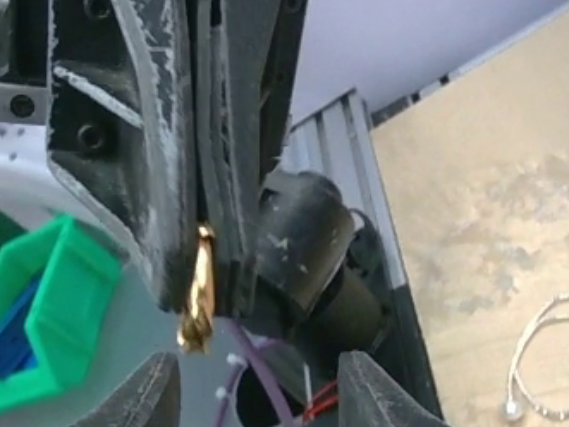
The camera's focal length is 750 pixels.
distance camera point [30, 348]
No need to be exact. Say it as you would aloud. seventy centimetres
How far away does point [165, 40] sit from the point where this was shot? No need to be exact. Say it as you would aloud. fourteen centimetres
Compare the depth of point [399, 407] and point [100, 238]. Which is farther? point [100, 238]
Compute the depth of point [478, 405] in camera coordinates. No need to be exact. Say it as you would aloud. forty-three centimetres
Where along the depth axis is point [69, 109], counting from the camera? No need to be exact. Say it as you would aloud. eighteen centimetres
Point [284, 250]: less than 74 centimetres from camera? yes
